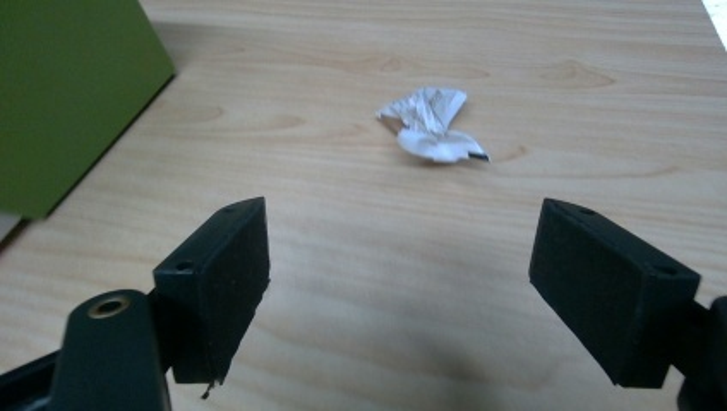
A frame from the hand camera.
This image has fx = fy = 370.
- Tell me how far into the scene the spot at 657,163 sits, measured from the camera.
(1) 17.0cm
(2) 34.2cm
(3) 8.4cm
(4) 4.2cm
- (1) 17.0cm
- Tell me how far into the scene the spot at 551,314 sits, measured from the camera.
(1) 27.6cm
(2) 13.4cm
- (2) 13.4cm
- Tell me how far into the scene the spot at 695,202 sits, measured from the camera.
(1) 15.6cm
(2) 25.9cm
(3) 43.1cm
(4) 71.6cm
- (1) 15.6cm
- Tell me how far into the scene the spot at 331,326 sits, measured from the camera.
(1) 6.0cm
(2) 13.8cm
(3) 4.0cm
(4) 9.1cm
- (2) 13.8cm
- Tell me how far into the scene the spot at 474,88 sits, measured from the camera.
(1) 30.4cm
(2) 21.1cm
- (2) 21.1cm
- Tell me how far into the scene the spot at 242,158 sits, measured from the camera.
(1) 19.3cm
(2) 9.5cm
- (1) 19.3cm
